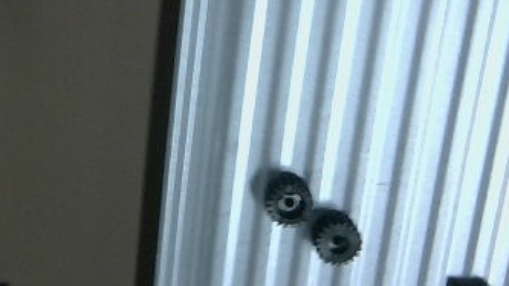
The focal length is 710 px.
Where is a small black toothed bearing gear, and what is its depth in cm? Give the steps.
Location: (288, 202)
Opposite edges: (288, 172), (288, 224)
Span in the image = 224 - 172 = 52 px
True span ≈ 2.3 cm
Depth = focal length × true span / span in the image = 710 × 2.3 / 52 = 31.4 cm
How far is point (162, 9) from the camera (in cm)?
31.2
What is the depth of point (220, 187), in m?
0.326
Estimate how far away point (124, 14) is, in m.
0.313
